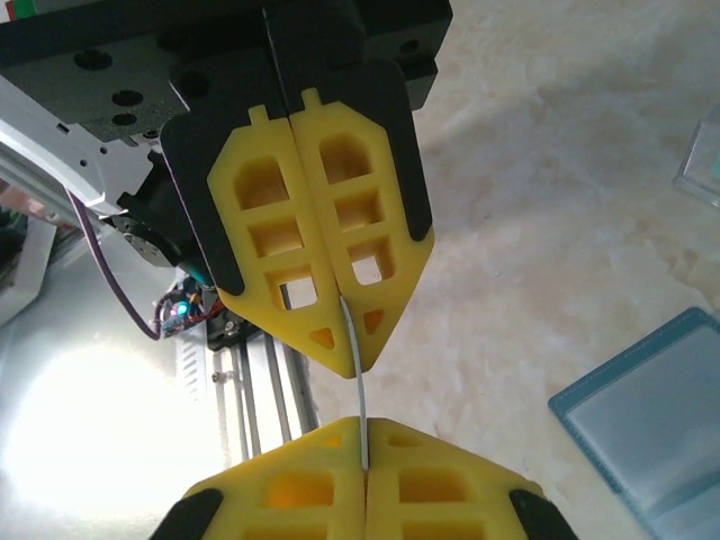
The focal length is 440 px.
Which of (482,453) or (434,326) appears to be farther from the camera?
(434,326)

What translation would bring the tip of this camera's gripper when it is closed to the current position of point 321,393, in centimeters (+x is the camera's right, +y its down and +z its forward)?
(-3.2, 6.0, 26.3)

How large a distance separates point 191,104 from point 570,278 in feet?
0.94

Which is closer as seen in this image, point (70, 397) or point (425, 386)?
point (425, 386)

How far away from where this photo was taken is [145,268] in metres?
0.60

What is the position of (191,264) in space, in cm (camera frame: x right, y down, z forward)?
(-16.6, -1.0, 43.6)

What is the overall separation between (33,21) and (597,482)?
0.29m

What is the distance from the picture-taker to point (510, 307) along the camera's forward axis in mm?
317

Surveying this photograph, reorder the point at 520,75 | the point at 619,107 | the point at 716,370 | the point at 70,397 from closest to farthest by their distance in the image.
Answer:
the point at 716,370, the point at 619,107, the point at 520,75, the point at 70,397

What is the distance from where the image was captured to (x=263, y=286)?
0.323 ft

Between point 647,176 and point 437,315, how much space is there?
0.602 ft

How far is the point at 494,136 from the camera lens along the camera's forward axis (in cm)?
41.4

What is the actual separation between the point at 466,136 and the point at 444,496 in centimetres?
40.9

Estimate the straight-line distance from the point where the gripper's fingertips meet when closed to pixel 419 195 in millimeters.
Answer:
55

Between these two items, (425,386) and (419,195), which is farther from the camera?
(425,386)

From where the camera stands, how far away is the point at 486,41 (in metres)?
0.50

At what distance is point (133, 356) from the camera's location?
50.6 cm

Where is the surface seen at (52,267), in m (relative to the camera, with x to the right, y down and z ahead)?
(-0.529, -0.013, 0.753)

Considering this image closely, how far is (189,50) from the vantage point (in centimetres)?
9.2

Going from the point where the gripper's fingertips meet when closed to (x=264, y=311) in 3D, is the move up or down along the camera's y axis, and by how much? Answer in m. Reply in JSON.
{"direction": "up", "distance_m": 0.027}

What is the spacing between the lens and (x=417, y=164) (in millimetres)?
98

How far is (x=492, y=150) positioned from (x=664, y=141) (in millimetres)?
133

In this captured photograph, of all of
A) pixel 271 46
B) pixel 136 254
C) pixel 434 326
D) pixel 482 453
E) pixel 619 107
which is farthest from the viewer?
pixel 136 254

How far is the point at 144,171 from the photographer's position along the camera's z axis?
372 millimetres

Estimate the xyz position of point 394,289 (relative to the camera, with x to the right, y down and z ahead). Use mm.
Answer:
(8, 3, 104)

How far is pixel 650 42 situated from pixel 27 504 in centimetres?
75.2

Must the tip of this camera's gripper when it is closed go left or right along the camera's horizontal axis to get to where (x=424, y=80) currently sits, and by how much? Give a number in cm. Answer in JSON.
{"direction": "right", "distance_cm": 1.9}
